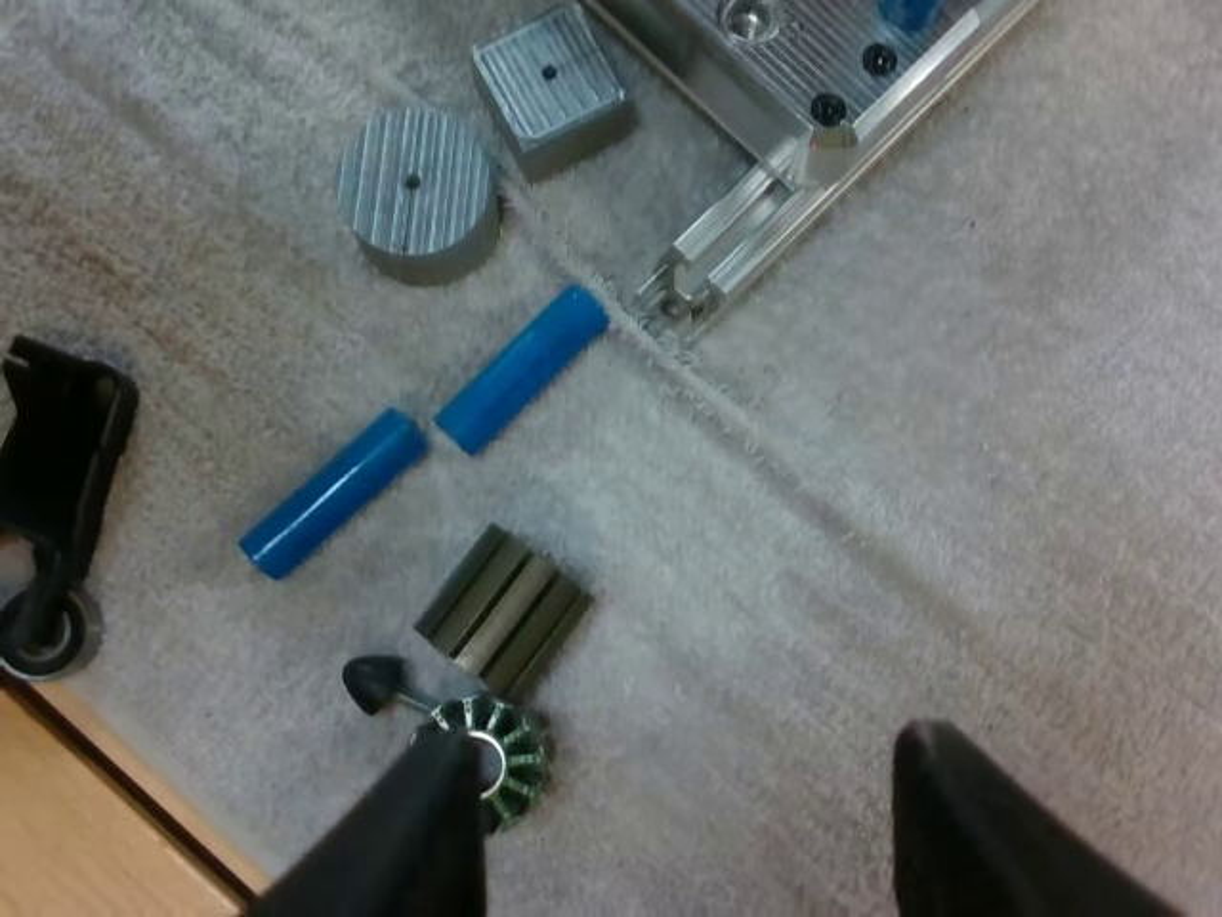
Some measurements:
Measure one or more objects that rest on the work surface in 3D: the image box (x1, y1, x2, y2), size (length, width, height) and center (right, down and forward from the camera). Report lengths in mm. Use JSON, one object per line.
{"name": "ribbed metal block", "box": [336, 109, 500, 285], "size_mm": [51, 48, 28], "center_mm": [-61, -82, 382]}

